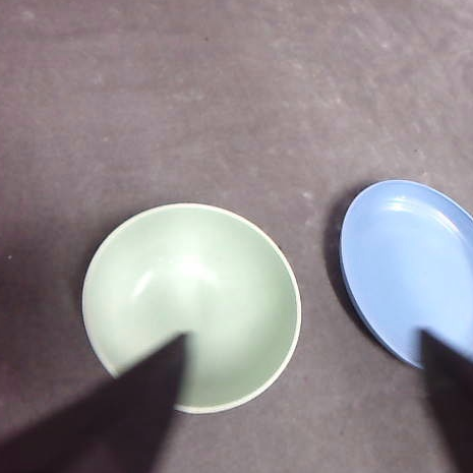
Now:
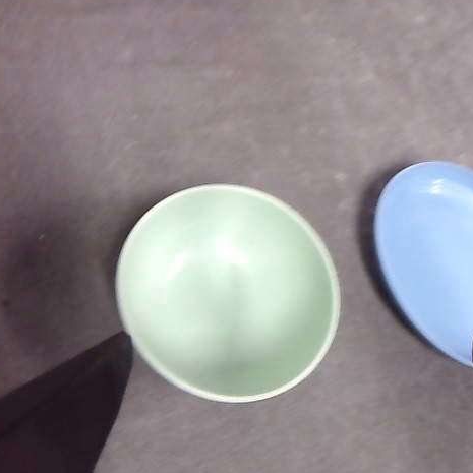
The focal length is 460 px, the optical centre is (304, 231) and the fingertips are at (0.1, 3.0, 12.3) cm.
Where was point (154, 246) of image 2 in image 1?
[120, 264]
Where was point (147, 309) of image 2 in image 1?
[114, 326]
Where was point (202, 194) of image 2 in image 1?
[169, 213]
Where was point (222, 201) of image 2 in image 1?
[188, 220]
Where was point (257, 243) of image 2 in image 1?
[224, 260]
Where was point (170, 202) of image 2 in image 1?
[136, 221]
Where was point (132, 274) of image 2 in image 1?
[98, 292]
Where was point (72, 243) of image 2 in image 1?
[40, 263]
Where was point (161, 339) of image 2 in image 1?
[127, 355]
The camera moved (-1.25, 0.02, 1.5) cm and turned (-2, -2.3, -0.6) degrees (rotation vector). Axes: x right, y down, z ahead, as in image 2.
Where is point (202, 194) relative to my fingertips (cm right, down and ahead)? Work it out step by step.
Same point in image 1: (169, 213)
Lens distortion: small
Without the rotation = (169, 213) rotated by (2, 2.3, 0.6) degrees = (189, 196)
Shift in x = 189 - 202 = -13 px
Pixels from centre = 189 - 304 = -115 px
Depth = (focal length · move right - pixels from centre · move ahead) / shift = (460 · (-1.25) - (-115) · 1.5) / (-13) = (-575 - (-172.5)) / (-13) = -402.5 / (-13) = 31.0 cm
Right of the camera = (x - centre x) · depth / focal length = (202 - 304) · 31.0 / 460 = -6.9 cm
Down from the camera = (y - centre y) · depth / focal length = (194 - 231) · 31.0 / 460 = -2.5 cm
Offset = (right, down, depth) - fingertips = (-6.9, -2.5, 31.0) - (0.1, 3.0, 12.3) = (-7.0, -5.5, 18.7) cm
Would the fingertips close on that exact spot? no
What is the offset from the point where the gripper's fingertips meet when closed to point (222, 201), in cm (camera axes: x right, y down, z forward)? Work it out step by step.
Same point in image 1: (188, 220)
Lens distortion: small
Without the rotation = (188, 220) rotated by (2, 2.3, 0.6) degrees = (208, 203)
Shift in x = 208 - 222 = -14 px
Pixels from centre = 208 - 304 = -96 px
Depth = (focal length · move right - pixels from centre · move ahead) / shift = (460 · (-1.25) - (-96) · 1.5) / (-14) = (-575 - (-144)) / (-14) = -431 / (-14) = 30.8 cm
Right of the camera = (x - centre x) · depth / focal length = (222 - 304) · 30.8 / 460 = -5.5 cm
Down from the camera = (y - centre y) · depth / focal length = (201 - 231) · 30.8 / 460 = -2.0 cm
Offset = (right, down, depth) - fingertips = (-5.5, -2.0, 30.8) - (0.1, 3.0, 12.3) = (-5.6, -5.0, 18.5) cm
Would the fingertips close on that exact spot? no
